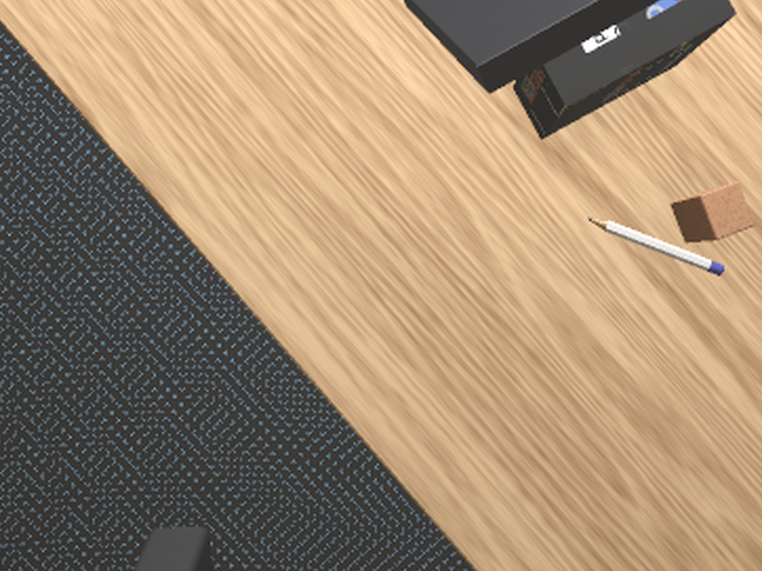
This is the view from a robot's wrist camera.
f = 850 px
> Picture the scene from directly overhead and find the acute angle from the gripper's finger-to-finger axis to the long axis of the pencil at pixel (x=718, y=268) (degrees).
21
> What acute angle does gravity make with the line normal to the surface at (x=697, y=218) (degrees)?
89
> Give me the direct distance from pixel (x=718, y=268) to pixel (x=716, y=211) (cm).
7.3
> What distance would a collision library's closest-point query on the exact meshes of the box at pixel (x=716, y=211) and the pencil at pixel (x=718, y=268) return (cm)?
0.5
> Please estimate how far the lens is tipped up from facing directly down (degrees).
5
